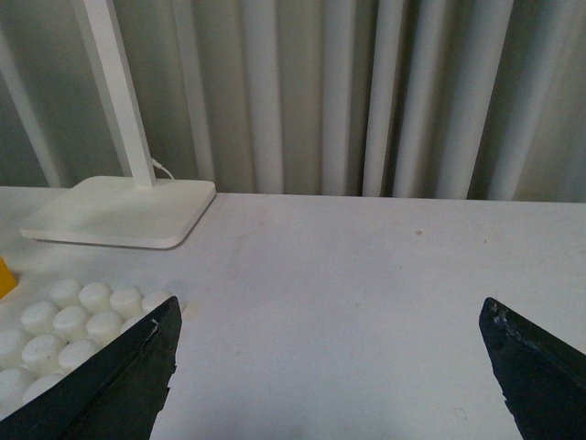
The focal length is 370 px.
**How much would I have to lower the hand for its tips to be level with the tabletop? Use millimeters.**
I'd estimate 169 millimeters.

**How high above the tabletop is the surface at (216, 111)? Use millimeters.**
It's 109 millimeters up.

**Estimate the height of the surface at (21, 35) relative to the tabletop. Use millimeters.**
It's 213 millimeters up.

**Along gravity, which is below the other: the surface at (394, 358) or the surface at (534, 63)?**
It's the surface at (394, 358).

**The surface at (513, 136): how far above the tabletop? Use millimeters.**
Its height is 90 millimeters.

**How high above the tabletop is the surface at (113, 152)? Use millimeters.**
It's 40 millimeters up.

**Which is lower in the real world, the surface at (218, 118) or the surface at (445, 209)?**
It's the surface at (445, 209).

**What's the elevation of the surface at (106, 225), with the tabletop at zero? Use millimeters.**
It's 18 millimeters up.

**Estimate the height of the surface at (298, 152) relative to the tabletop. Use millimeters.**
It's 46 millimeters up.

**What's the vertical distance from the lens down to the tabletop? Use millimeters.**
The camera is at 240 millimeters.

